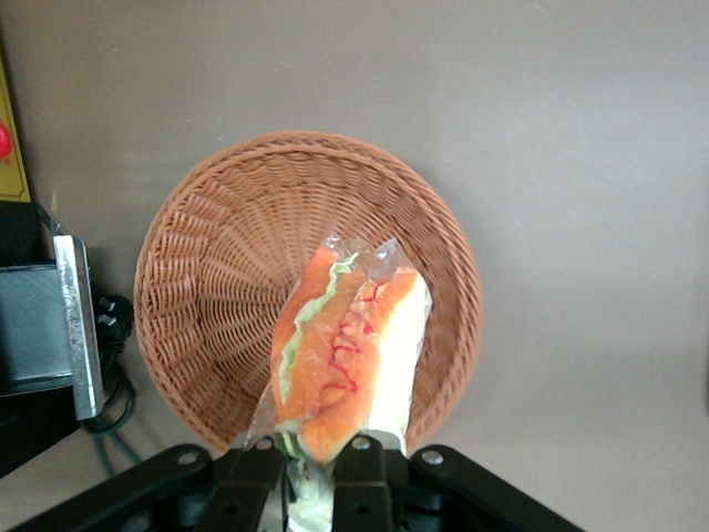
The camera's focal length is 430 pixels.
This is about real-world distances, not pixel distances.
The segment joining the spot at pixel column 531, row 411 and the spot at pixel column 187, row 389 has a length of 31.7 cm.
The depth of the spot at pixel column 316, row 110 is 38.7 cm.
Judging by eye, the spot at pixel column 603, row 81 is 36.4 cm from the camera.
The estimated depth of the spot at pixel column 495, row 236 from the camera is 38.7 cm.
